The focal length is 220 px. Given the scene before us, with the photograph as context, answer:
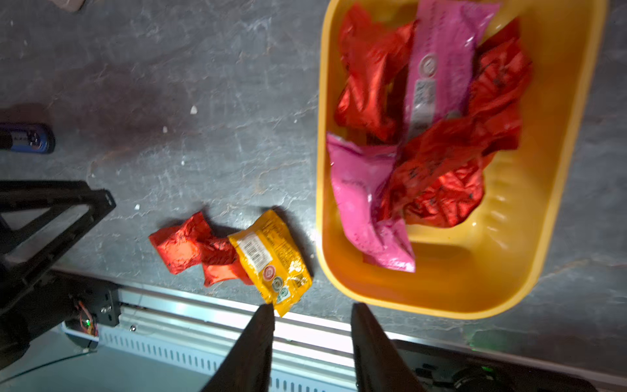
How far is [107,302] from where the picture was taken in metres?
0.345

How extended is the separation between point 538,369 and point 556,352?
0.096 feet

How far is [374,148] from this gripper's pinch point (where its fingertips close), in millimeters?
112

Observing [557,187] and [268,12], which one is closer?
[557,187]

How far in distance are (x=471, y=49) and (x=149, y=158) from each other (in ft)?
1.183

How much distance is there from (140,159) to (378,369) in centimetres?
34.8

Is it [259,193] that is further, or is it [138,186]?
[138,186]

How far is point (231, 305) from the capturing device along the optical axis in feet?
1.006

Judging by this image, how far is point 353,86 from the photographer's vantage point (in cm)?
15.2

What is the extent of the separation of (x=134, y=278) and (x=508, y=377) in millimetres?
513

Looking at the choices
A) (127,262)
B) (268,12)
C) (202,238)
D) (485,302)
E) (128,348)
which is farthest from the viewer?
(128,348)

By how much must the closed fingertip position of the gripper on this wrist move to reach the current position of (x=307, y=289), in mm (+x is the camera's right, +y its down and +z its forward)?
(-3, 62, 180)

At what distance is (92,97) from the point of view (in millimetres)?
290

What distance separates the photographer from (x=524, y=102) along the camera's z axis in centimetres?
17.2

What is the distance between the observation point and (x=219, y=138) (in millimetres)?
263

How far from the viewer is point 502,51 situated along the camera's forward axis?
150mm

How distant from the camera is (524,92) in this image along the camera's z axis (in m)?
0.172

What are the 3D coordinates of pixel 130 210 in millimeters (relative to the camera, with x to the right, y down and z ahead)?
(-256, 23, 313)

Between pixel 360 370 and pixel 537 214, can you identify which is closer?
pixel 360 370

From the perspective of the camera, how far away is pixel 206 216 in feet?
0.946

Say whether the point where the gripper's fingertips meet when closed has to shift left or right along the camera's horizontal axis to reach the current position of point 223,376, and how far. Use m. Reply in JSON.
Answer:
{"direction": "left", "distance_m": 0.024}

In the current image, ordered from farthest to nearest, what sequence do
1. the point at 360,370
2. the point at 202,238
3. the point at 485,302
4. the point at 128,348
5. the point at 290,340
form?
the point at 128,348 > the point at 290,340 > the point at 202,238 > the point at 485,302 > the point at 360,370

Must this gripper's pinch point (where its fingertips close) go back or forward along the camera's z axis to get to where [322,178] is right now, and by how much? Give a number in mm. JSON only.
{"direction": "forward", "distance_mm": 81}

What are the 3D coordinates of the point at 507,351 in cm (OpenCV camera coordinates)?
(22.7, 16.8, 25.1)

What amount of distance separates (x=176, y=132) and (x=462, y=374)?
1.323 feet

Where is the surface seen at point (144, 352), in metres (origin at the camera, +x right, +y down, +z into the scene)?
(-0.275, 0.247, 0.365)

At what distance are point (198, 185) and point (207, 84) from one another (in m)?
0.114
